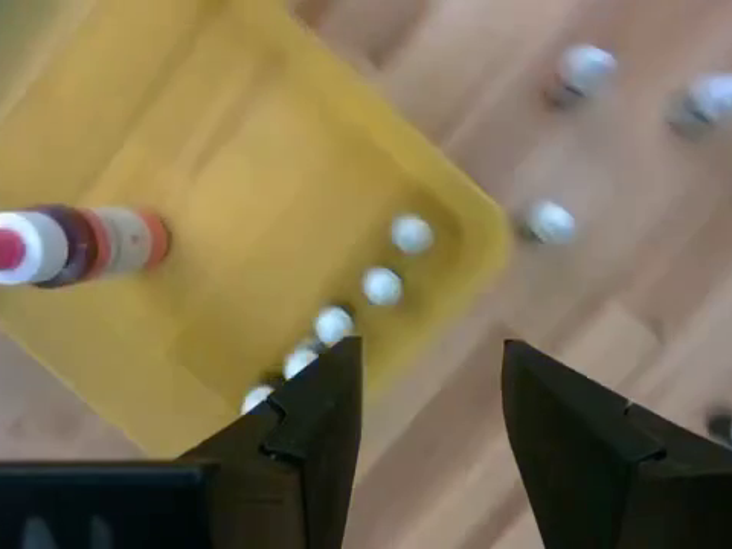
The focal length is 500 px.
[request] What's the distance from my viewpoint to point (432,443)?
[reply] The depth is 28.2 cm.
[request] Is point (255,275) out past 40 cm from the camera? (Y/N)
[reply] N
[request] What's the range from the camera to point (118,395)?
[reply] Roughly 28.7 cm from the viewpoint.
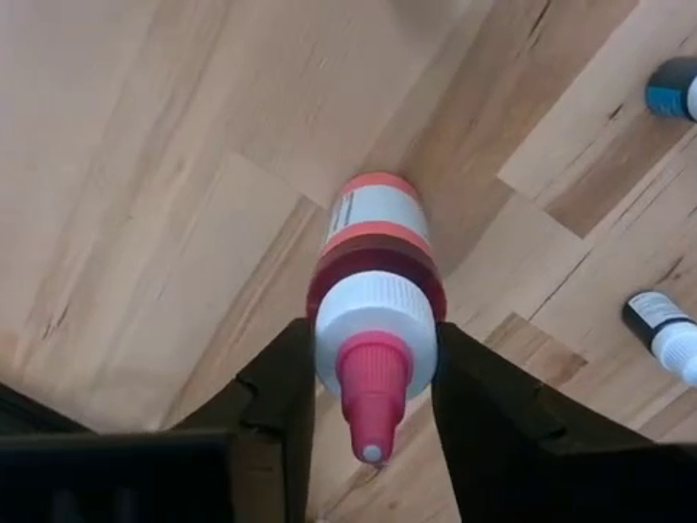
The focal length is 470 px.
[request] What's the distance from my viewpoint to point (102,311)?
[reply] The depth is 20.3 cm.
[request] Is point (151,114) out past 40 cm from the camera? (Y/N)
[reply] N
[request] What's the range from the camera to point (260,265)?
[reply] Roughly 18.9 cm from the viewpoint.
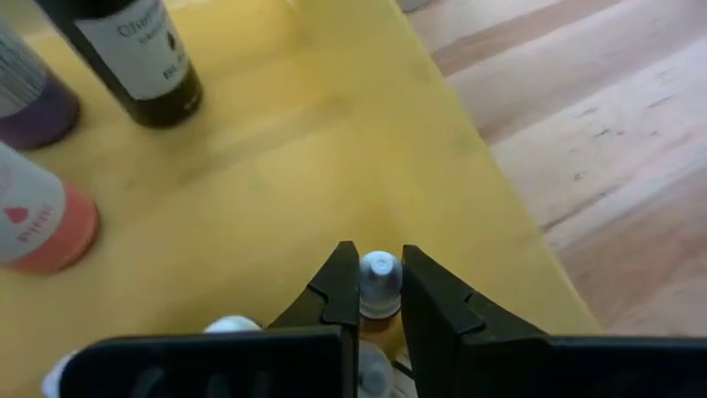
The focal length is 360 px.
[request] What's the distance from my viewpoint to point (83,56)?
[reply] The depth is 11.8 cm.
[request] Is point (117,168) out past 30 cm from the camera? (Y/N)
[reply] N
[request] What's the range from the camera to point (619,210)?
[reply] Roughly 16.3 cm from the viewpoint.
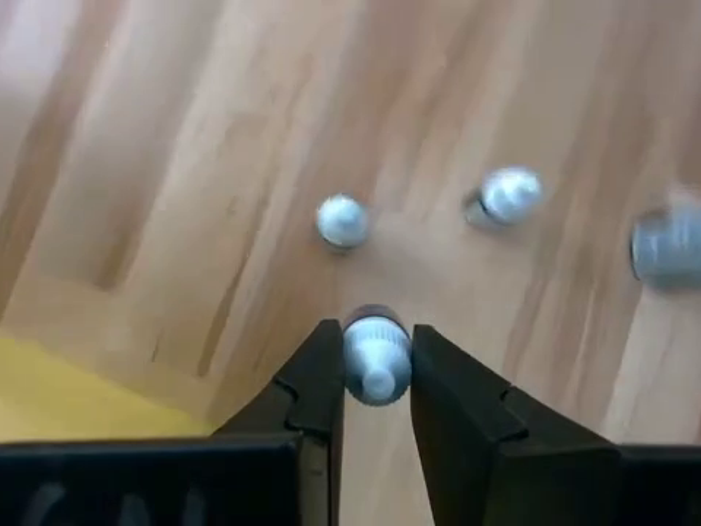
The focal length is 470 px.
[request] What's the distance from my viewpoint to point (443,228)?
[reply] The depth is 21.3 cm.
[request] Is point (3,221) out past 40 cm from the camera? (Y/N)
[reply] N
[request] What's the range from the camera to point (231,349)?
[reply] Roughly 20.2 cm from the viewpoint.
